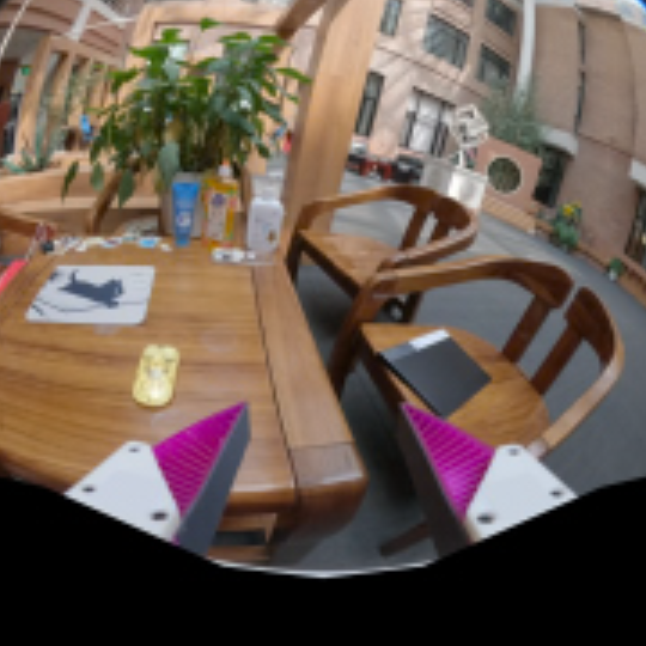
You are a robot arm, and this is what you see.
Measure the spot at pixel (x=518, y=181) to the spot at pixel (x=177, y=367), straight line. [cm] 801.0 centimeters
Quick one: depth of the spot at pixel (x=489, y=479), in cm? 8.5 centimeters
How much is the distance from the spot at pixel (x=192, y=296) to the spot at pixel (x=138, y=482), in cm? 50.9 centimeters
